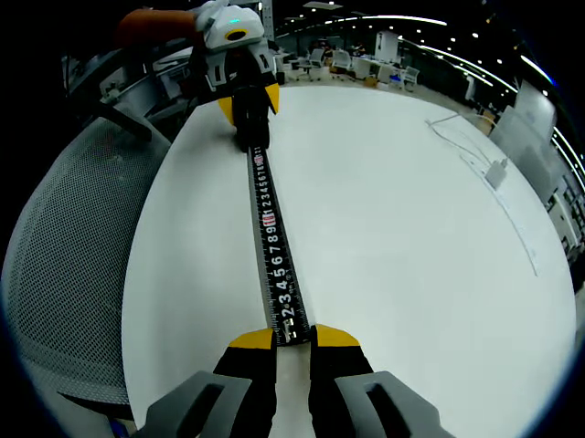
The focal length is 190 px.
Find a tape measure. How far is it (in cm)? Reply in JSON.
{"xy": [283, 300], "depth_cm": 12.3}
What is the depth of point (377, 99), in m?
0.43
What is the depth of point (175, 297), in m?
0.13
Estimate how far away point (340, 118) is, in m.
0.32
